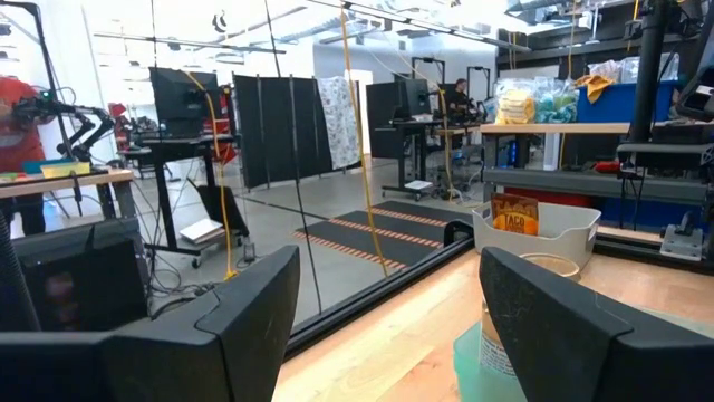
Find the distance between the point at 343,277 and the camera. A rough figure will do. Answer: 8 feet
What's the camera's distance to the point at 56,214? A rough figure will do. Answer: 8 feet
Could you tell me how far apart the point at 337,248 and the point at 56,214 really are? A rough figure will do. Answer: 6 feet
